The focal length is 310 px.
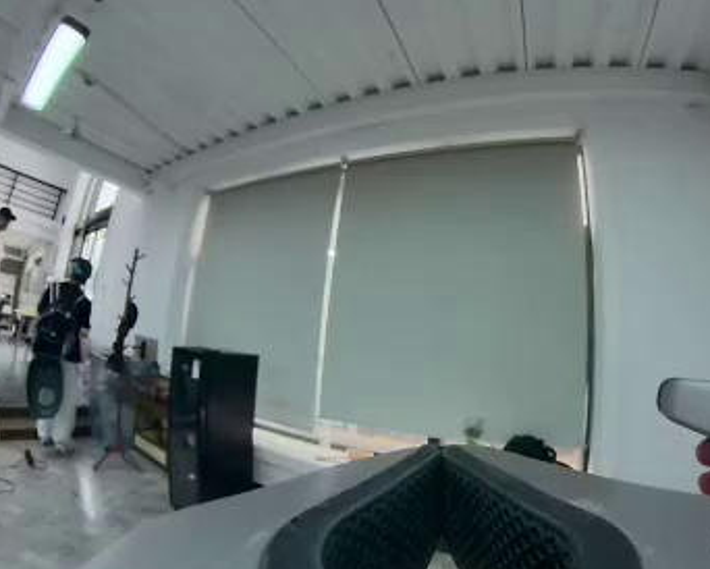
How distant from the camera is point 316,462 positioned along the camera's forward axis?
1.866 meters

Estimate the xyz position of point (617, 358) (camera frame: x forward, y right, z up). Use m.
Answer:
(1.147, 1.244, -0.364)

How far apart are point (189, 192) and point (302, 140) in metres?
1.509

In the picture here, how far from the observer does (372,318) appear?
204.7cm

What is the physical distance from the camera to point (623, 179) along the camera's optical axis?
1260mm

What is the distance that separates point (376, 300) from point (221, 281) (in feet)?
5.387

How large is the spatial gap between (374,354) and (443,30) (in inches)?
78.43

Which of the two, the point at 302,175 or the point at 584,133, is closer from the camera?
the point at 584,133

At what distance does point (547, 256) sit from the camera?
155.0cm

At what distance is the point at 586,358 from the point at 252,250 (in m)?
2.652

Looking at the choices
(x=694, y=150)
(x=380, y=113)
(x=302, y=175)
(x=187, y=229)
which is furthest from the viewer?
(x=187, y=229)

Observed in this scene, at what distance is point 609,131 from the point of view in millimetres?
1332

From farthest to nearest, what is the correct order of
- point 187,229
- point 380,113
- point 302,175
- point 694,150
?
point 187,229 > point 302,175 > point 380,113 > point 694,150

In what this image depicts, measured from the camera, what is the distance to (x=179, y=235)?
3.113 meters

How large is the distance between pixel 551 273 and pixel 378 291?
1083 mm

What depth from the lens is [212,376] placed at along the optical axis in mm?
1710

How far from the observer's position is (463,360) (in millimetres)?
1690

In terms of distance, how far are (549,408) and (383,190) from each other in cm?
178.7

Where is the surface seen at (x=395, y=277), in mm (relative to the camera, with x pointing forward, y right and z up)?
(2018, 258, 48)

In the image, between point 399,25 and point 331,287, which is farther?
point 331,287

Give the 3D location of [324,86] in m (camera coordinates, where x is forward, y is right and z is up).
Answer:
(2.061, -0.264, 1.397)

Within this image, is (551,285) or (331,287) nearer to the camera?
(551,285)

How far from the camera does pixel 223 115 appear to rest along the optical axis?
98.28 inches
